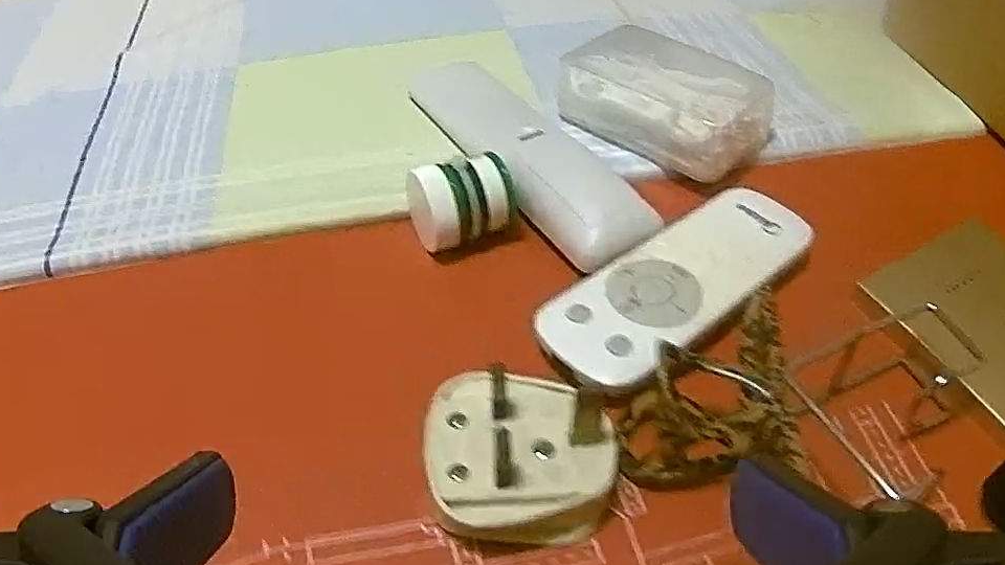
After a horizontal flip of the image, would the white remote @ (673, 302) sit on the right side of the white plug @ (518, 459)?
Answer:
No.
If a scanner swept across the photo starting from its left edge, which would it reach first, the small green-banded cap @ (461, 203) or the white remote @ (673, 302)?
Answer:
The small green-banded cap.
